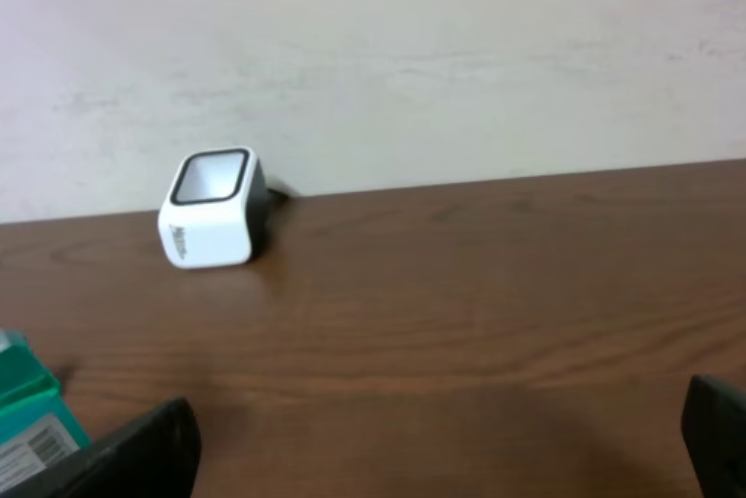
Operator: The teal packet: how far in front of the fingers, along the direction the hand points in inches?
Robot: 2.9in
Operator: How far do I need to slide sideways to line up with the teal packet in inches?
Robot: left: 6.5in
